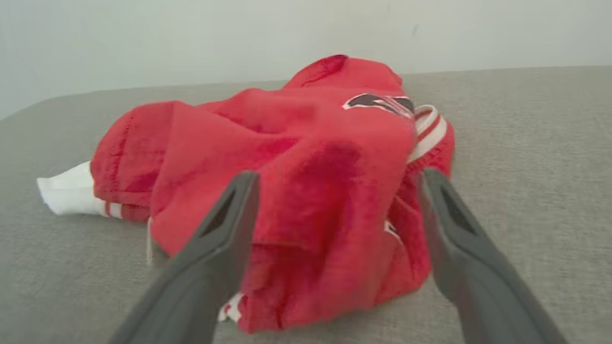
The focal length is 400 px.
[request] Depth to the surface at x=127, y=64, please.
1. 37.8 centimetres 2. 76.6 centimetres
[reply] 2.
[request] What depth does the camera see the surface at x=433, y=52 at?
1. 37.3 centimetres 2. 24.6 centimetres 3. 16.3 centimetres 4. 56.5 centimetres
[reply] 4.
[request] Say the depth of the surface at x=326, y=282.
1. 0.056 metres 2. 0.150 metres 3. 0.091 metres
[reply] 2.
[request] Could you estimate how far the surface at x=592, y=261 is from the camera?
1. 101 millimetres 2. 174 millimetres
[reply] 2.
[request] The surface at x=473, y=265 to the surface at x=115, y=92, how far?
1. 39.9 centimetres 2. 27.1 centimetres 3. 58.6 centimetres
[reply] 3.
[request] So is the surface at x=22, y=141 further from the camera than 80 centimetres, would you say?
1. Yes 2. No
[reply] 2.
